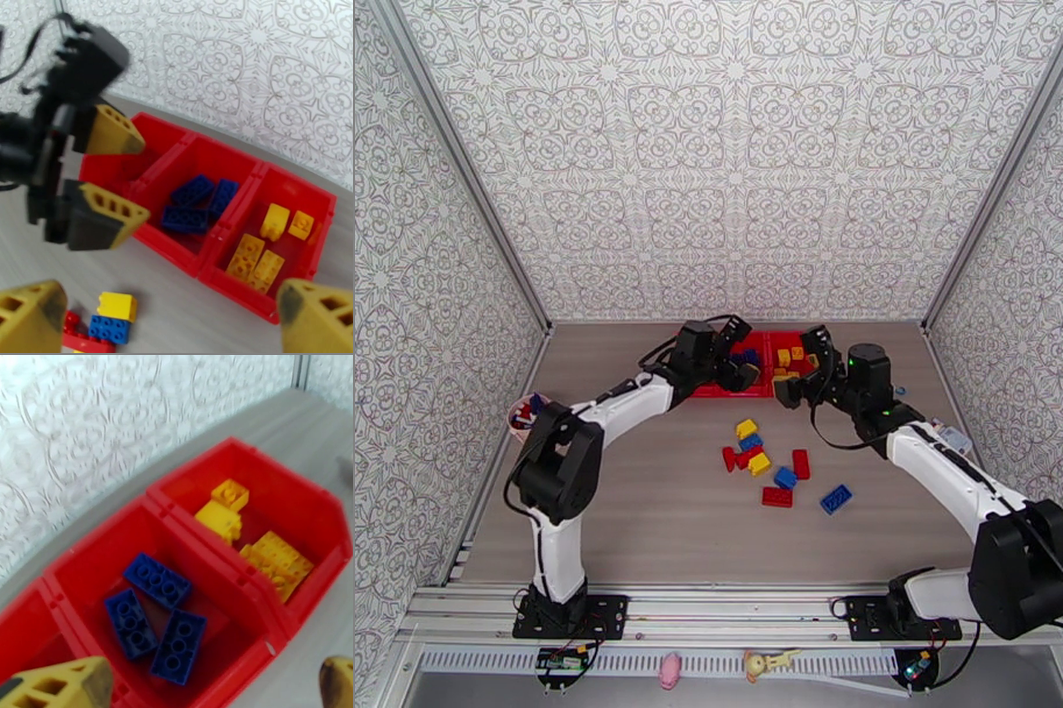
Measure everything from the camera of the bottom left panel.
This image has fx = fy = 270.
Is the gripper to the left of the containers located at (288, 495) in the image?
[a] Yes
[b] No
[a]
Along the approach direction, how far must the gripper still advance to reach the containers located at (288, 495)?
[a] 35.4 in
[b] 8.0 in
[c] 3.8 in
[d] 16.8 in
[b]
